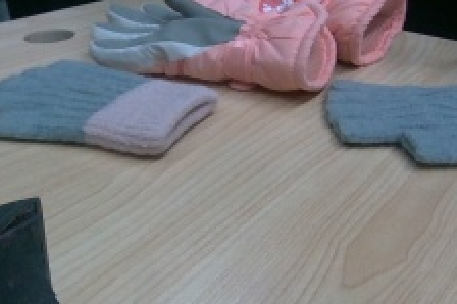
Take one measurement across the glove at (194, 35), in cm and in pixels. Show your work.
Physical size ≈ 19.4 cm
Edge pixels: (105, 24), (334, 53)
Size in the image = √((334 − 105)² + (53 − 24)²) = 231 px
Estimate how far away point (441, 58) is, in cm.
39.0
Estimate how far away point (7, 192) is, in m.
0.223
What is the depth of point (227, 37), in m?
0.317
